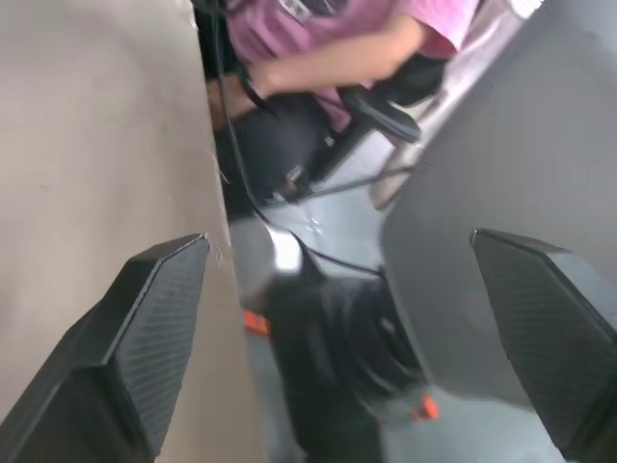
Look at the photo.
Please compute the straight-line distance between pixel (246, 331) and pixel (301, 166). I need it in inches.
Around 27.1 in
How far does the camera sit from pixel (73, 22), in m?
Around 0.227 m
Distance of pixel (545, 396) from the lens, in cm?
Around 7.3 cm
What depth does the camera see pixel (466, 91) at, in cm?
Around 24.4 cm
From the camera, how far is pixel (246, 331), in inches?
Around 7.2 in
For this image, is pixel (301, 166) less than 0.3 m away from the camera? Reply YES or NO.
NO
